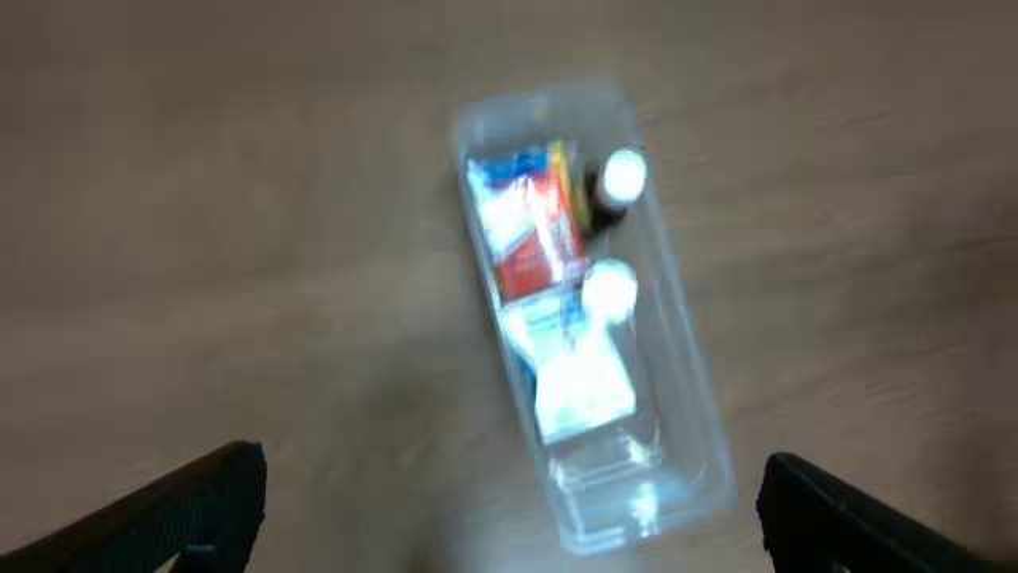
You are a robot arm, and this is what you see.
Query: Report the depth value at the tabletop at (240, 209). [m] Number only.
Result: 0.45
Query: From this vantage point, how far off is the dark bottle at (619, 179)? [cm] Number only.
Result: 35
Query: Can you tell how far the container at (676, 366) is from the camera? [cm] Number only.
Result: 47
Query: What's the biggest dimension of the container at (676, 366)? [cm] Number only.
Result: 41
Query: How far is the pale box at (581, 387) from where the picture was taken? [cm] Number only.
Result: 44
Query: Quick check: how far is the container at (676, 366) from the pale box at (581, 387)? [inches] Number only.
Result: 4
